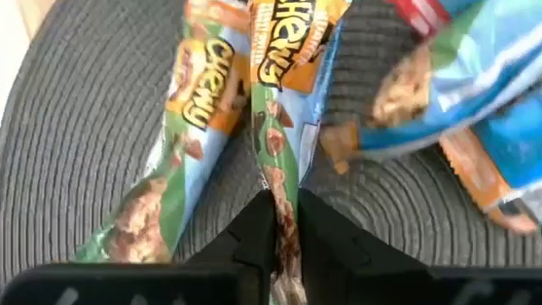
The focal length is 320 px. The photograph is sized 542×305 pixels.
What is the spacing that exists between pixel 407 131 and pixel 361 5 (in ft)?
0.211

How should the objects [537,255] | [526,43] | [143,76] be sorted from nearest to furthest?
[526,43]
[537,255]
[143,76]

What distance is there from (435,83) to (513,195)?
0.045 metres

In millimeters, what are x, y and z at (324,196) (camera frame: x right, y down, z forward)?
(21, 17, 126)

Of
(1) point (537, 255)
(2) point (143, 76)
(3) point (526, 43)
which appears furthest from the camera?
(2) point (143, 76)

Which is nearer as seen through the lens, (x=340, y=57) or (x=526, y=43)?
(x=526, y=43)

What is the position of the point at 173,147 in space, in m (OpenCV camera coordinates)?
(-0.038, -0.002, 0.120)

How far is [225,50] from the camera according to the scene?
0.118 m

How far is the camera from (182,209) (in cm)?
11.8

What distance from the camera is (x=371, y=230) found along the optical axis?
12.1 cm

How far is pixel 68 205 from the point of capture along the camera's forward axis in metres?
0.157

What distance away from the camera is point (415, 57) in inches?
3.65

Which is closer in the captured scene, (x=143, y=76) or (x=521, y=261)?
(x=521, y=261)

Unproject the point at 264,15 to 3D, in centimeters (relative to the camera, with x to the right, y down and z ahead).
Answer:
(-0.2, -4.1, 9.4)

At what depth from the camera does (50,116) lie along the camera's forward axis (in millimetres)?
163

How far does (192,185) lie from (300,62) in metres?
0.061

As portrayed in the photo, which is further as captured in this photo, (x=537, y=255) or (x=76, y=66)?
(x=76, y=66)

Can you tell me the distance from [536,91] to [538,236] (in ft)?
0.162

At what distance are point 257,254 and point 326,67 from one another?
6.0 centimetres

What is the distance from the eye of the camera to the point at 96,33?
15.9 centimetres

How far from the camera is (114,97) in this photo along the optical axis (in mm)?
154

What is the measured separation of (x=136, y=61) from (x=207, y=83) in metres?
0.057

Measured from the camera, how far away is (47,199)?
16.1cm
